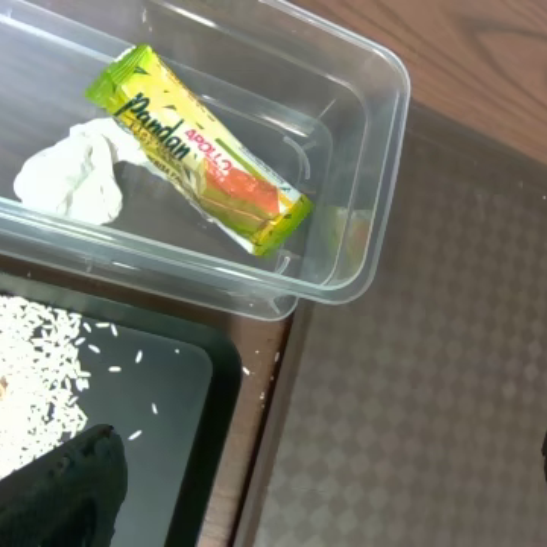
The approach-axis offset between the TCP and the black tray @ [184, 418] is 5.8 inches.
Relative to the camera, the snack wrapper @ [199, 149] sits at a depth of 11.4 inches.
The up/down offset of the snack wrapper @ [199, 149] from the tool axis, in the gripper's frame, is 0.4 inches up.
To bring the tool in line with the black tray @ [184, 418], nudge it left.
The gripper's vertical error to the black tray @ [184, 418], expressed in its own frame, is 5.0 inches down.
